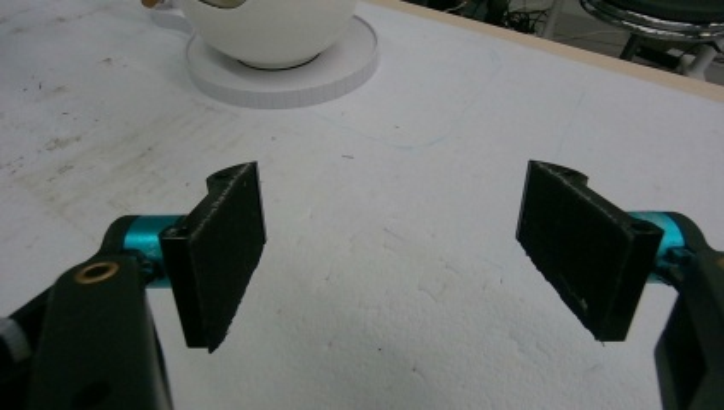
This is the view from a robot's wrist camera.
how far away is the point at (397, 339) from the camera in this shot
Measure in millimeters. It's roughly 166mm from the lens.
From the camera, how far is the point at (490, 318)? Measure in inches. The point at (490, 318) sits about 6.8in away.
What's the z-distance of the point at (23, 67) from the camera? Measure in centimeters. I'd say 31.8cm.
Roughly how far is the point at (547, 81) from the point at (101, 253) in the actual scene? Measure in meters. Roughly 0.335m.
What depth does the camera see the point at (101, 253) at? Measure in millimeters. It's roughly 77mm from the lens.
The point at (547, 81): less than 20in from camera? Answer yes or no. Yes
